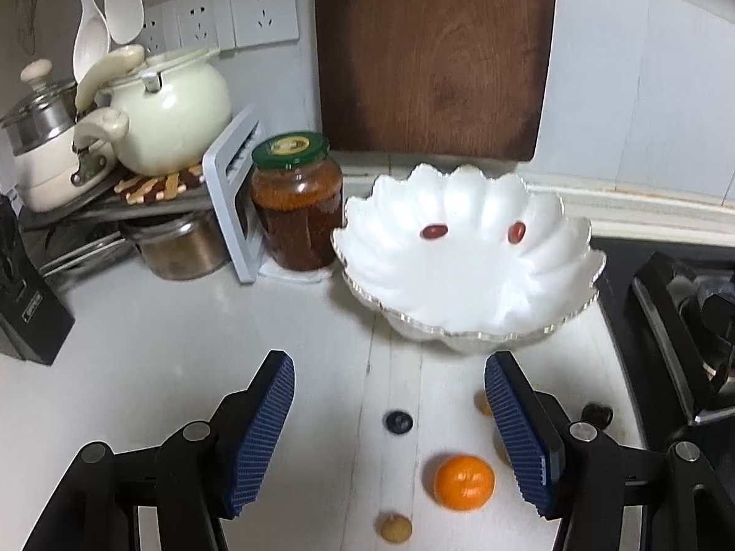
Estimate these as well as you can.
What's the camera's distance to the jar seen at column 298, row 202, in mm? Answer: 371 mm or so.
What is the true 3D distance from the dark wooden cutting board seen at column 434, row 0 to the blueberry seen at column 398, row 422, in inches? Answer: 16.4 in or so.
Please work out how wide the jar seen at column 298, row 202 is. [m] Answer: Around 0.096 m across.
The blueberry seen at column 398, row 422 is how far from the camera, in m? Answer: Roughly 0.288 m.
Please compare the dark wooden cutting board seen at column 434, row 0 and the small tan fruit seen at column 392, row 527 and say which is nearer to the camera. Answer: I'd say the small tan fruit.
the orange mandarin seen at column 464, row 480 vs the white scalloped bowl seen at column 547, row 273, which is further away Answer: I'd go with the white scalloped bowl.
